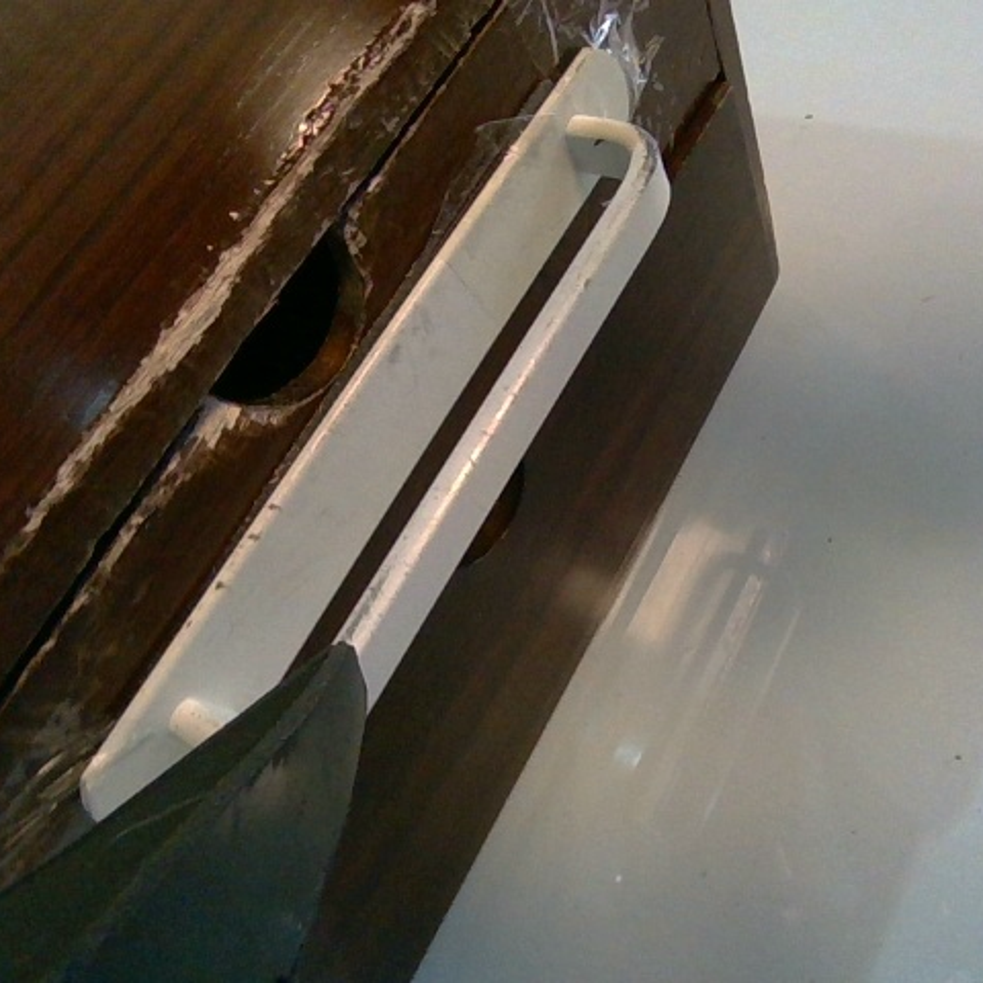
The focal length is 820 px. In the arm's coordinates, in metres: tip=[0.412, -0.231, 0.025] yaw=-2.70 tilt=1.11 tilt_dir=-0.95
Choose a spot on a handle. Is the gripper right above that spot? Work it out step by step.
Handle: at (232, 650)
Where the gripper would land: (835, 881)
Gap right in the picture ≈ -0.094 m
Gap up in the picture ≈ 0.022 m
Picture right, in the arm's axes = (cos(yaw), sin(yaw)) = (cos(-2.70), sin(-2.70)) = (-0.904, -0.427)
Picture up, in the arm's axes = (-sin(yaw), cos(yaw)) = (0.427, -0.904)
Move = gap right × picture right + gap up × picture up = -0.094 × (-0.904, -0.427) + 0.022 × (0.427, -0.904) = (0.094, 0.020) m
Goal = tip + move = (0.412, -0.231) + (0.094, 0.020) = (0.506, -0.211) m
Length of the move = √(0.094² + 0.020²) = 0.096 m
Lined up (within 0.02 m)? 0.096 ≥ 0.02, so no
